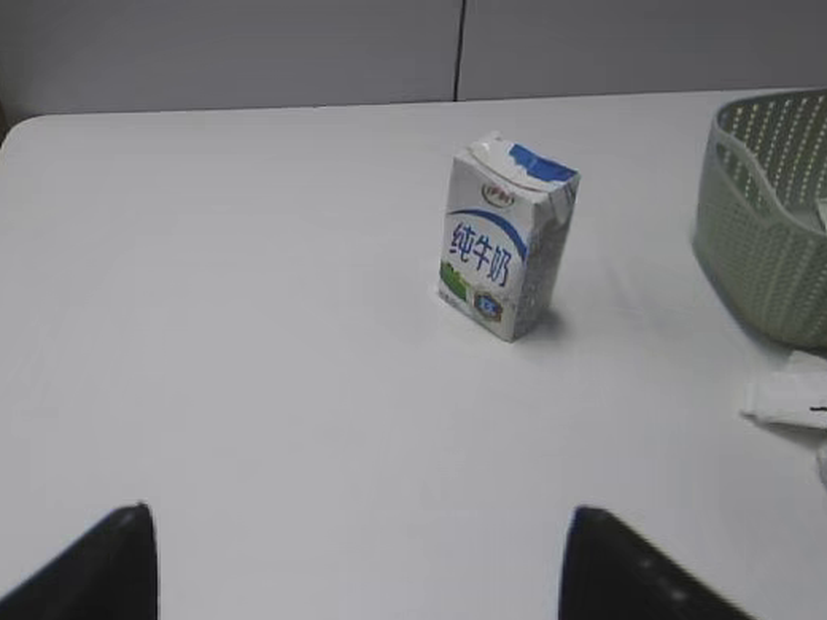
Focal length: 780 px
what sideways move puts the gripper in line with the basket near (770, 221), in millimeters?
It's 239 millimeters to the right.
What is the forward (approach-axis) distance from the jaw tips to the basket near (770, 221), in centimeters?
About 34.4 centimeters along the axis.
